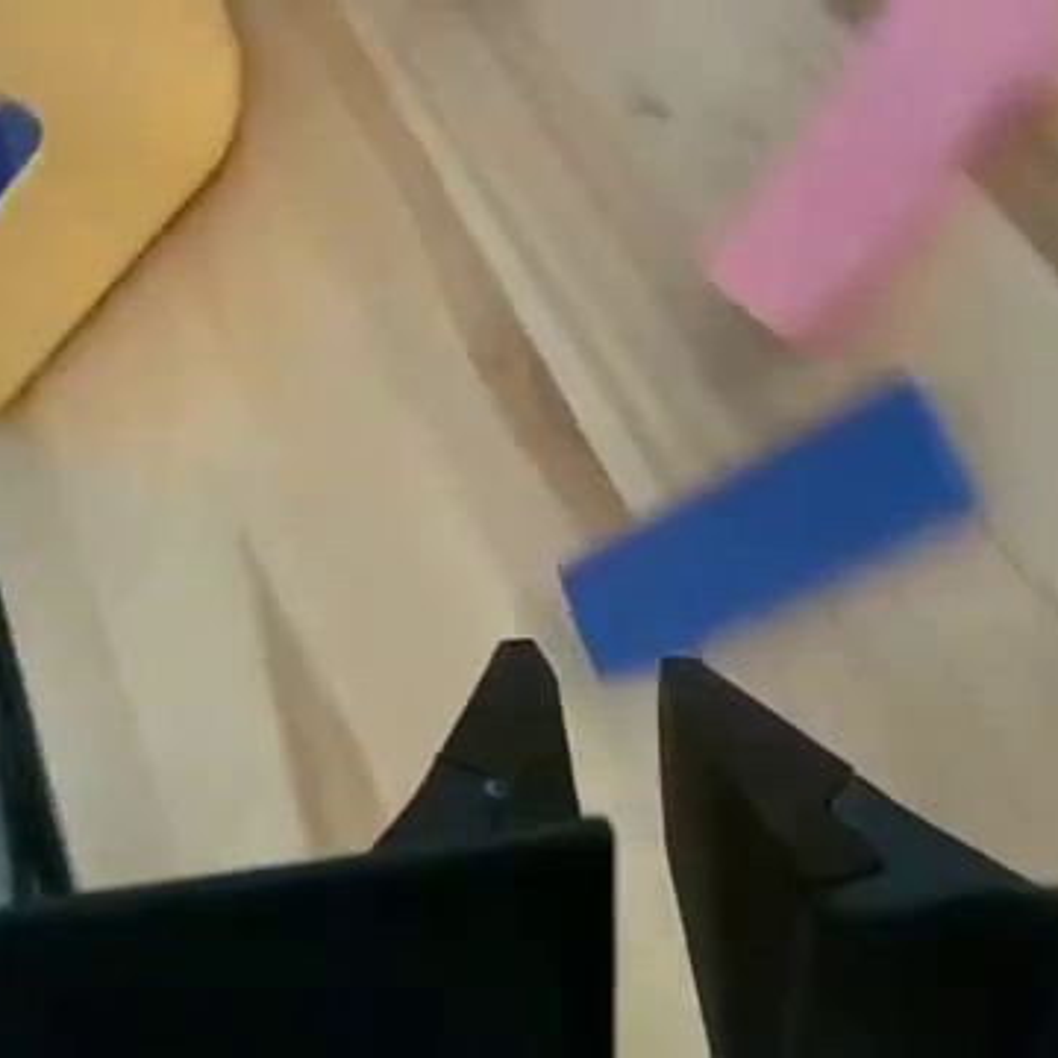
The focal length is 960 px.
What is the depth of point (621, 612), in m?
0.193
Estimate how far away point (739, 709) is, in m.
0.091
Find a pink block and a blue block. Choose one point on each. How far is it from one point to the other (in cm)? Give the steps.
Pink block: pixel (956, 60), depth: about 15.7 cm
Blue block: pixel (812, 515), depth: about 17.4 cm
Difference in the image plane: about 7.8 cm
Depth difference = 17.4 - 15.7 = 1.7 cm
Distance = sqrt(difference in the image plane^2 + depth difference^2) = sqrt(7.8^2 + 1.7^2) = 8.0 cm
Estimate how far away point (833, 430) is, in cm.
17.4
